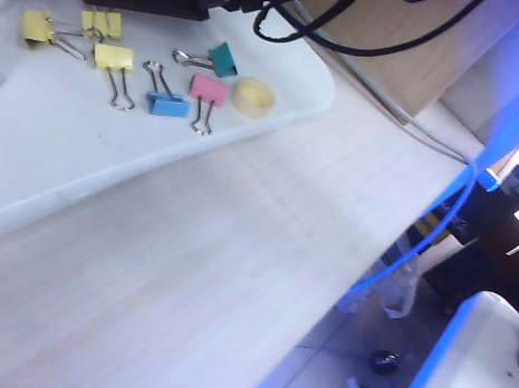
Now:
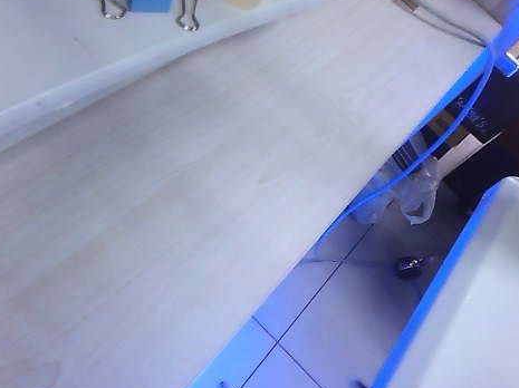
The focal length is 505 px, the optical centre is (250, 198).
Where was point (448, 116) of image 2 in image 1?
[432, 218]
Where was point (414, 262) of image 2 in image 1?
[391, 357]
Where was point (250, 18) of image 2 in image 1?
[258, 126]
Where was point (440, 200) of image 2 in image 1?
[420, 296]
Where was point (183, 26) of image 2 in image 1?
[196, 130]
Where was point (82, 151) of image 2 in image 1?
[89, 233]
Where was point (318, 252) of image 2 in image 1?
hidden
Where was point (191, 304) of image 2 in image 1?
out of view
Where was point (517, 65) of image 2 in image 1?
[496, 180]
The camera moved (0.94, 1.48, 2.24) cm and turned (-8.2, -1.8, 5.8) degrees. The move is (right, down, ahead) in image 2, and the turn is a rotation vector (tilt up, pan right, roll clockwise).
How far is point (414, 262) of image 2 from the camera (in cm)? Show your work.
Match in image 1: (391, 357)
Lens distortion: small
Without the rotation = (391, 357) rotated by (8.2, 1.8, -5.8) degrees = (415, 266)
Disparity in y = 266 - 262 = 4 px, too small to triangulate
Estimated depth ≈ 131.3 cm
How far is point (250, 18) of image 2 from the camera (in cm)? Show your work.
Match in image 1: (258, 126)
Lens distortion: small
Without the rotation = (258, 126) rotated by (8.2, 1.8, -5.8) degrees = (263, 49)
Disparity in y = 49 - 18 = 31 px
Pixels from centre = 49 - 198 = -149 px
Depth = (focal length * move down - pixels from centre * move ahead) / disparity = (505 * 1.48 - (-149) * 2.24) / 31 = (747.4 - (-333.76)) / 31 = 1081.16 / 31 = 34.9 cm
